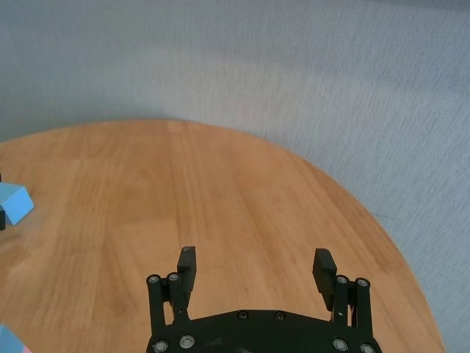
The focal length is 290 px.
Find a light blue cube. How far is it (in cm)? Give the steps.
Position in the image: (17, 204)
Edges: (16, 184), (16, 223)
Apparent span = 223 − 184 = 39 px
Actual span ≈ 4.1 cm
Distance = focal length × actual span ÷ apparent span = 290 × 4.1 ÷ 39 = 30.5 cm
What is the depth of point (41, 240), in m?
0.290
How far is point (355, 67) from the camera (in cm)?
39.4
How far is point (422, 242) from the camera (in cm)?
52.8
